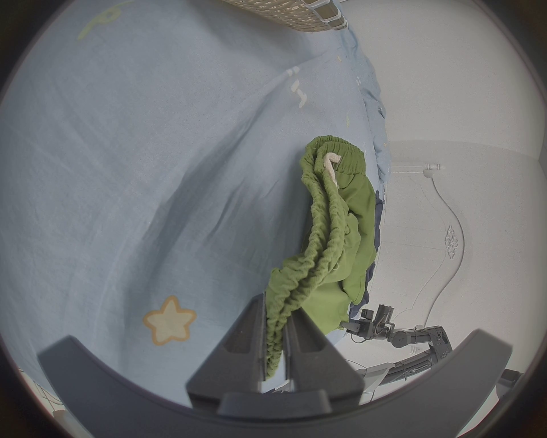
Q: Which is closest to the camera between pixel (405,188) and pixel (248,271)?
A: Pixel (248,271)
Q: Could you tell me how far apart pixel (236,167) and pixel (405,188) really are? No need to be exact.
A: 140 centimeters
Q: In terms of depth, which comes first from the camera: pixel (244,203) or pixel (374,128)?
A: Pixel (244,203)
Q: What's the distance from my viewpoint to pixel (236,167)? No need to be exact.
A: 10 centimeters
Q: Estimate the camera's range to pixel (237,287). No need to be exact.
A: 11 centimeters
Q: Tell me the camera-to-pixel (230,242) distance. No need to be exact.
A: 10 centimeters
